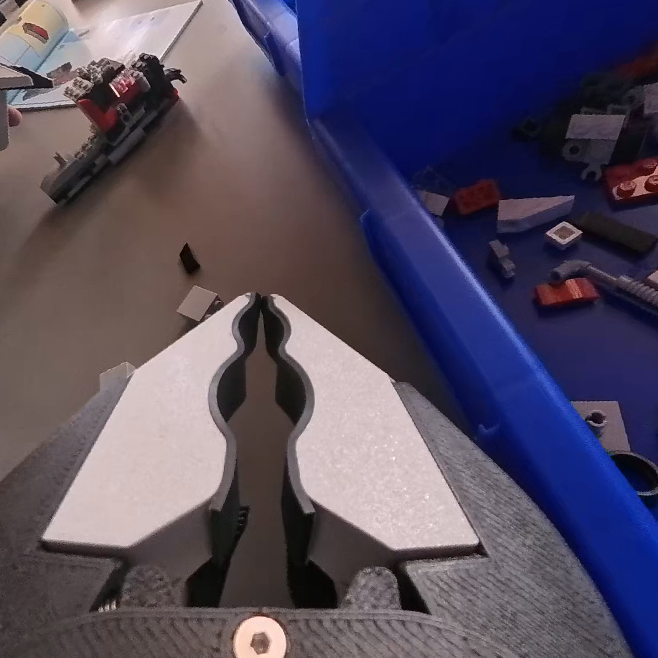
Operator: what is distance of the surface at column 486, row 445 to the camera
(in centimetres)
Robot: about 11.5 cm
Operator: Can you measure the surface at column 626, row 295 to the surface at column 486, row 445, in centimetres?
Robot: about 8.1 cm
Operator: How far does the surface at column 478, row 527 sit from the surface at column 149, row 630, in centimetres?
Robot: about 4.9 cm
Operator: I'd like the distance from the camera to the surface at column 149, row 630. (in centimetres)
Robot: about 4.8 cm
Operator: depth from camera for the surface at column 626, row 295
(in centimetres)
Robot: about 15.9 cm
Operator: What distance separates the surface at column 143, row 455 from the camera, in centimetres?
Robot: about 7.3 cm
Operator: What's the depth of the surface at column 478, row 527 in this frame, in centimetres?
Robot: about 7.2 cm
Operator: Give me the range from the camera to the surface at column 375, row 531. (in centimetres)
Robot: about 6.8 cm
